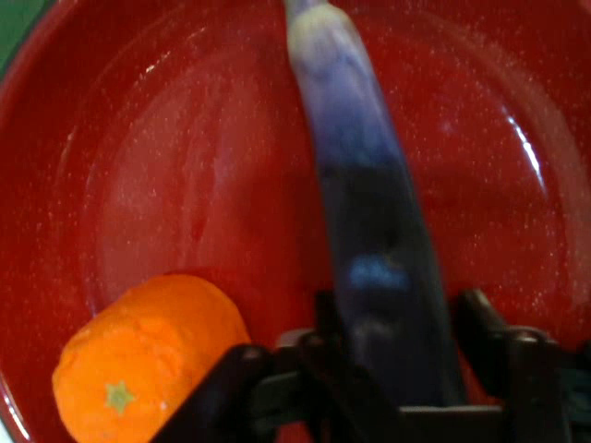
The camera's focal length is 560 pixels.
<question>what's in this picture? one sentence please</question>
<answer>a black gripper is around a long, dark purple eggplant in a shiny red dish, with an orange citrus fruit off to the lower left.</answer>
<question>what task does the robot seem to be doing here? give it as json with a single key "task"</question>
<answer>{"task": "grasping or placing the eggplant in the red dish"}</answer>
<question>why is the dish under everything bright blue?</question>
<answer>it isn't blue, the dish is red.</answer>
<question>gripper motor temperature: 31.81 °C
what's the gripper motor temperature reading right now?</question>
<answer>31.81 °C</answer>
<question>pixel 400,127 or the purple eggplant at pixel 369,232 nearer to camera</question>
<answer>purple eggplant at pixel 369,232</answer>
